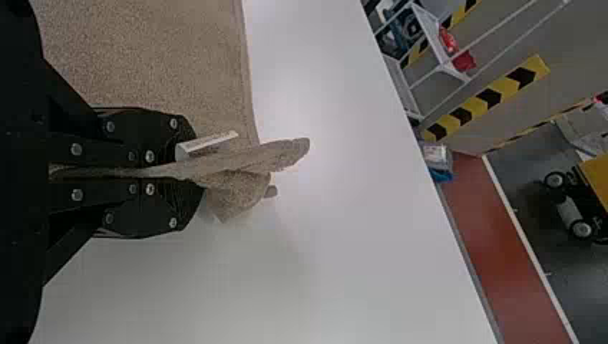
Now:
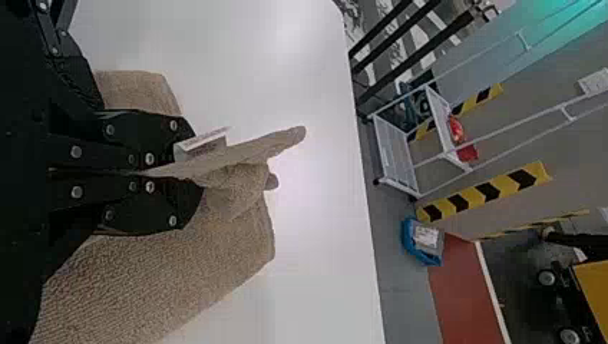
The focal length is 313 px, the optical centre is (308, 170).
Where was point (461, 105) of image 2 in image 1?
[449, 18]
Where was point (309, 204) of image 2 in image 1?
[332, 56]
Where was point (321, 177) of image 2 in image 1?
[338, 36]
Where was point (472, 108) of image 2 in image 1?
[462, 18]
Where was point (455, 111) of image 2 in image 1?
[444, 24]
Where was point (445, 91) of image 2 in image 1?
[431, 7]
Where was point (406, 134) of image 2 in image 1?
[398, 61]
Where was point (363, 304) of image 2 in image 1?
[400, 137]
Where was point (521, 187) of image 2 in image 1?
[521, 85]
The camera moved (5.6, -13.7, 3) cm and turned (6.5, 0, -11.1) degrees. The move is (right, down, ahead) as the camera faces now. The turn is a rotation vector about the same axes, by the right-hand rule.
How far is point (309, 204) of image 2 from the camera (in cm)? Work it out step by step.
In image 1: (332, 56)
Lens distortion: small
Corrected for the turn = (332, 56) rotated by (-6.5, 0, 11.1) degrees = (349, 101)
Parallax in y = 101 - 204 = -103 px
Pixels from centre = 101 - 170 = -69 px
Depth = (focal length · move down - pixels from centre · move ahead) / parallax = (313 · (-13.7) - (-69) · 3) / (-103) = (-4288.1 - (-207)) / (-103) = -4081.1 / (-103) = 39.6 cm
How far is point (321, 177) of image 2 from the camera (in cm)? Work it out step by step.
In image 1: (338, 36)
Lens distortion: small
Corrected for the turn = (338, 36) rotated by (-6.5, 0, 11.1) degrees = (358, 84)
Parallax in y = 84 - 177 = -93 px
Pixels from centre = 84 - 170 = -86 px
Depth = (focal length · move down - pixels from centre · move ahead) / parallax = (313 · (-13.7) - (-86) · 3) / (-93) = (-4288.1 - (-258)) / (-93) = -4030.1 / (-93) = 43.3 cm
